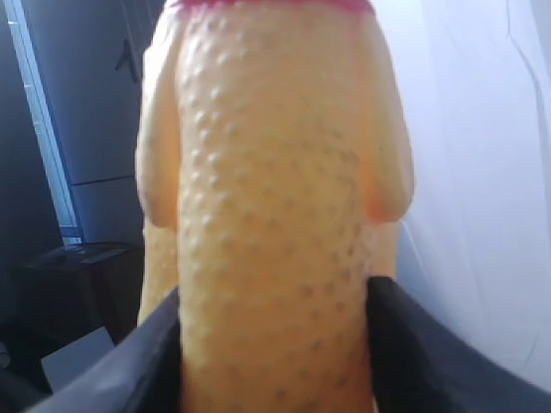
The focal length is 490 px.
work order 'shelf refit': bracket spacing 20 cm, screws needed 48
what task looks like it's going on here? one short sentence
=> a gripper seems to be grabbing or holding up a rubber chicken toy.
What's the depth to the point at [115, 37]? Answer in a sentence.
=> The distance between the lens and the point at [115, 37] is 68.7 inches.
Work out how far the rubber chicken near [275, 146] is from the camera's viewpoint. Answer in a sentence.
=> The estimated depth of the rubber chicken near [275, 146] from the camera is 3.5 inches.
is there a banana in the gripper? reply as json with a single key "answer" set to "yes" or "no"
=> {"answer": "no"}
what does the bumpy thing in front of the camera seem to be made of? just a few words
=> soft rubber or vinyl
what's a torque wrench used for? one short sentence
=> it tightens a bolt or nut to a specific torque.
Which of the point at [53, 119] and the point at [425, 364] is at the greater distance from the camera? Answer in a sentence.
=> Between the point at [53, 119] and the point at [425, 364], the greater distance from the camera belongs to the point at [53, 119].
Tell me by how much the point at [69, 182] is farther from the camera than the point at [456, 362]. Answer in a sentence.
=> Seen from the camera, the point at [69, 182] lies further off than the point at [456, 362] by about 86.9 inches.
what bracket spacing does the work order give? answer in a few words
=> 20 cm
